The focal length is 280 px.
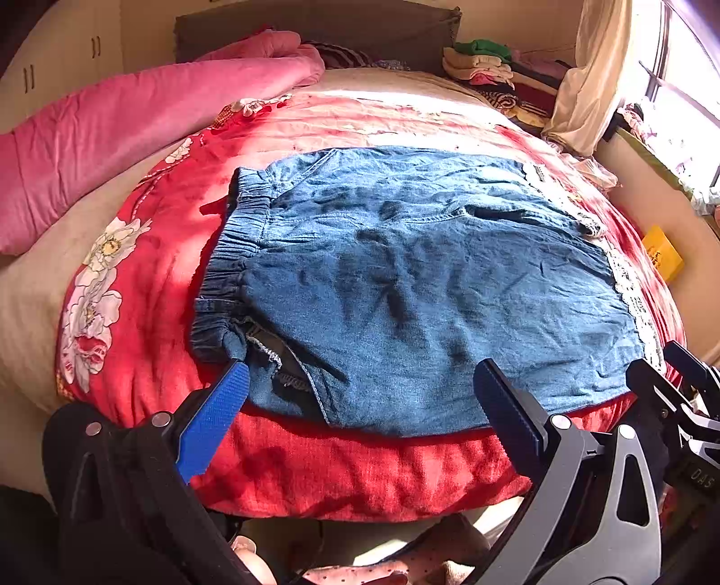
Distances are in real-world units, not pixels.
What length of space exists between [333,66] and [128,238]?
156.1 cm

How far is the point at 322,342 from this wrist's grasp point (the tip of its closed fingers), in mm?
34

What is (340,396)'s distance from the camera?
0.476 feet

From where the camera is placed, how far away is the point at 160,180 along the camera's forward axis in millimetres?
294

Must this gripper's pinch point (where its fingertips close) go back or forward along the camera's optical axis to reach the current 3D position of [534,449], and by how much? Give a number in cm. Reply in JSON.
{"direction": "back", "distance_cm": 7.3}

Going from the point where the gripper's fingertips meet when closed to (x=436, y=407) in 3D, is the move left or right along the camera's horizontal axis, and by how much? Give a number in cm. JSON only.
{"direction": "right", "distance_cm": 4.9}

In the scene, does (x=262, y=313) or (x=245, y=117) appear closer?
(x=262, y=313)

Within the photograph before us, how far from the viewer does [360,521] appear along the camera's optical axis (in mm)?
153

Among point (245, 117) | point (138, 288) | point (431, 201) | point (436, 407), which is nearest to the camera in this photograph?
point (436, 407)

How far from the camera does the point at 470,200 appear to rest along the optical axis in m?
0.259

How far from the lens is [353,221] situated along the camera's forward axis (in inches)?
9.88

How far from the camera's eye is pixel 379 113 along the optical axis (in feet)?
1.692

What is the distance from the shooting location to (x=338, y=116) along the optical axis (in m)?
0.476

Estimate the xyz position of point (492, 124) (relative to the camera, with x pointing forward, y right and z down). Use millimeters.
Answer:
(609, 371, -452)

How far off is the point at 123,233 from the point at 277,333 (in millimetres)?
273

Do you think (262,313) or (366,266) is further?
(366,266)

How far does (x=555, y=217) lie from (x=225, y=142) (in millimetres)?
498

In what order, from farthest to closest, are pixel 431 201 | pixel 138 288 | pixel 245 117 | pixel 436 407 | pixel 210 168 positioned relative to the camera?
pixel 245 117 → pixel 210 168 → pixel 431 201 → pixel 138 288 → pixel 436 407

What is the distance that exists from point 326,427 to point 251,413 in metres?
0.049

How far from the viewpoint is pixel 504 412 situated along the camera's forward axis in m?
0.080

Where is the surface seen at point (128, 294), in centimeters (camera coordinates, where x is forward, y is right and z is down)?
(18.2, -20.4, 0.6)

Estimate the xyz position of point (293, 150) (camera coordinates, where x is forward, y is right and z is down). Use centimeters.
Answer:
(34.7, -9.2, -19.0)

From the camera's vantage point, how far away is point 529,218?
27.4cm

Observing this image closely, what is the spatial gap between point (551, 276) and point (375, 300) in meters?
0.192

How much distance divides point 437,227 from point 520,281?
93mm

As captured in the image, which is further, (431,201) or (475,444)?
(431,201)

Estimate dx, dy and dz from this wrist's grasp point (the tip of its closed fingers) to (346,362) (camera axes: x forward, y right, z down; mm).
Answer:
(23, -7, 8)
